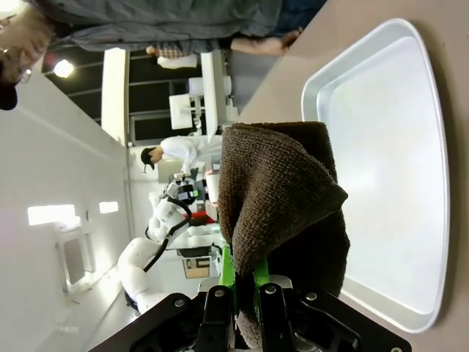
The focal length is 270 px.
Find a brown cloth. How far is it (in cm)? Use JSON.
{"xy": [281, 197], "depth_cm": 12.3}
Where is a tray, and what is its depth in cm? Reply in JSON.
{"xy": [374, 95], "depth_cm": 31.1}
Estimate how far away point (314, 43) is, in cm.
44.1
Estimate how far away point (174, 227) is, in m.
1.219
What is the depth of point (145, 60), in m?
6.211
